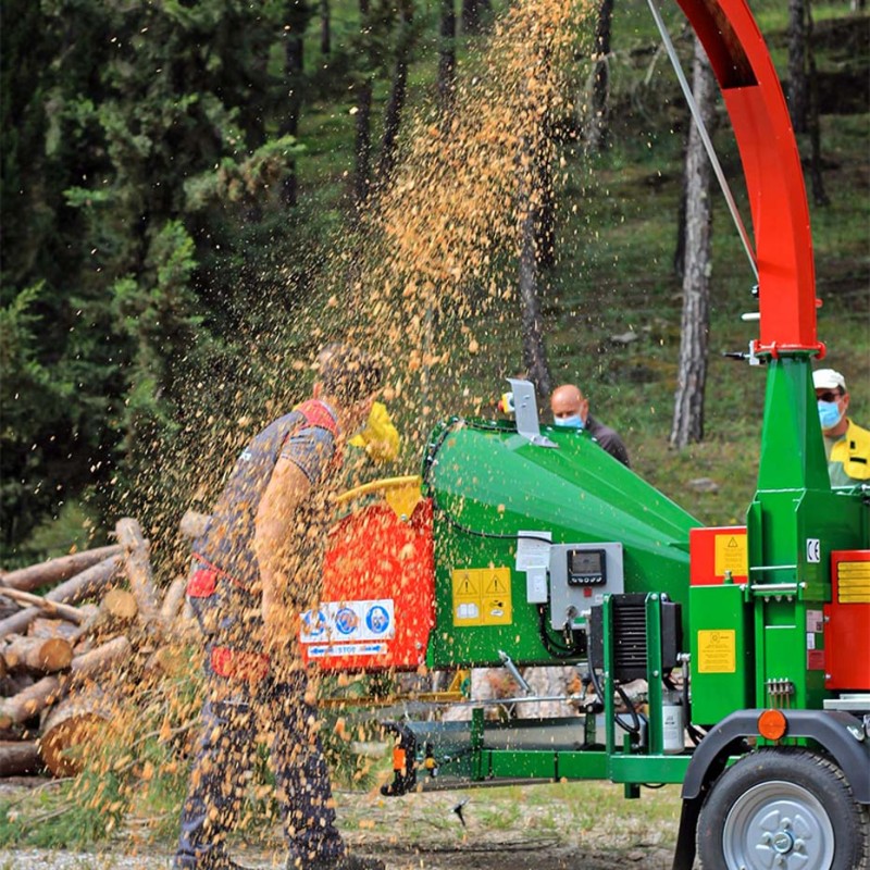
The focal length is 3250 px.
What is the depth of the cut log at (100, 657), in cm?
1865.6
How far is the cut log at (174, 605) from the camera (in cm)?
1903.1
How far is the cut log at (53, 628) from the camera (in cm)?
1983.6
